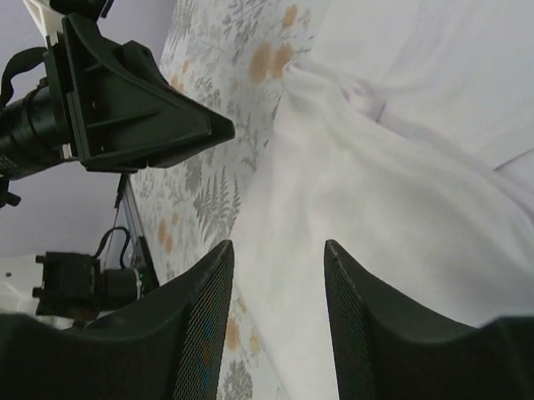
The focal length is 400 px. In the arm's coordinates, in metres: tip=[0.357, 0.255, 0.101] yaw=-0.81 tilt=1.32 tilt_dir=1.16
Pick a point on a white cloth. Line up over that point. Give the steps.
White cloth: at (462, 239)
Where the gripper would land: (434, 259)
Offset right in the image ≈ 0.017 m
Offset up in the image ≈ 0.009 m
Image right, in the arm's axes = (cos(yaw), sin(yaw)) = (cos(-0.81), sin(-0.81)) = (0.689, -0.724)
Image up, in the arm's axes = (-sin(yaw), cos(yaw)) = (0.724, 0.689)
Move = offset right * image right + offset up * image up = 0.017 * (0.689, -0.724) + 0.009 * (0.724, 0.689) = (0.018, -0.006) m
Goal = tip + move = (0.357, 0.255) + (0.018, -0.006) = (0.375, 0.249) m
Distance to move = sqrt(0.018^2 + (-0.006)^2) = 0.019 m
Lined up before moving (within 0.02 m)? 0.019 < 0.02, so yes
